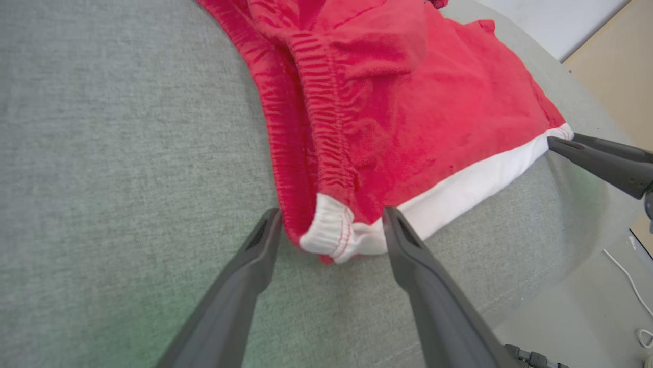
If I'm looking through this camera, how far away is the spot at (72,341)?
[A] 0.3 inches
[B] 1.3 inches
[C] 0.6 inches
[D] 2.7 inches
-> [D]
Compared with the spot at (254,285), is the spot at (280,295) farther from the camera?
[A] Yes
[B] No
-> [A]
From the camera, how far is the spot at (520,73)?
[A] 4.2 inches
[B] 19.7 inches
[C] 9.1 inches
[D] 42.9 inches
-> [C]
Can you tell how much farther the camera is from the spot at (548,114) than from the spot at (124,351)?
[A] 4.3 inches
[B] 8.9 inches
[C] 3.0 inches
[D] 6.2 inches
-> [D]
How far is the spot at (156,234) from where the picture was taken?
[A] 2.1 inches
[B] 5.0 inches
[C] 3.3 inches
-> [C]
